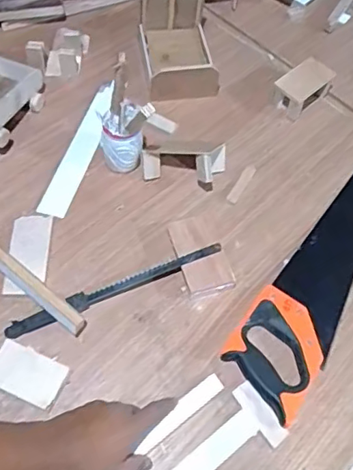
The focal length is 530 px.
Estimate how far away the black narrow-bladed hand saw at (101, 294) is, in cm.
72.4
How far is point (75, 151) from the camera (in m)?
0.87
